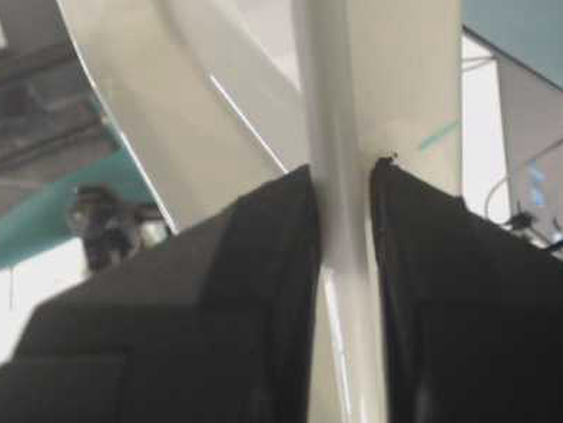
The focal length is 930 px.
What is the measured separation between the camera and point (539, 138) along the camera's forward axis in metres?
1.238

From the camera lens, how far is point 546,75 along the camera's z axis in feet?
2.480

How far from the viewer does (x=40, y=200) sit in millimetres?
2769

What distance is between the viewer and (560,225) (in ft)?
4.313

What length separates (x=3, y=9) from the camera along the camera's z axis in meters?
2.138

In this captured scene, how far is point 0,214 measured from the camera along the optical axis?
2739 mm

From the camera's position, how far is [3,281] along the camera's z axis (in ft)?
10.577

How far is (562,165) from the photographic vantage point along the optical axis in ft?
4.031

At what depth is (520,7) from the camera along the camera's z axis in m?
0.749
